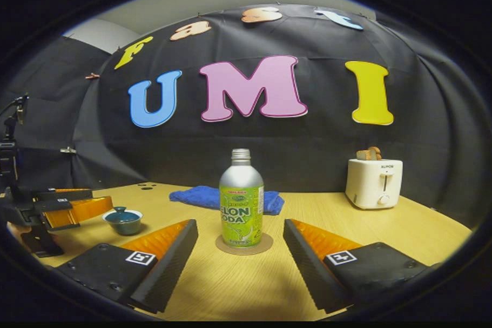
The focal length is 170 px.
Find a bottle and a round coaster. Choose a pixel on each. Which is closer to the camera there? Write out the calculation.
Bottle: at (241, 186), depth ≈ 22.0 cm
Round coaster: at (264, 244), depth ≈ 24.5 cm
Depths: 22.0 < 24.5
Closer to the camera: bottle
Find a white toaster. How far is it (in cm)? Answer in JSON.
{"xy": [372, 186], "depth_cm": 30.7}
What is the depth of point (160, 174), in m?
0.683
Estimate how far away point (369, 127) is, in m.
0.423
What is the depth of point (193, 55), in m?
0.531
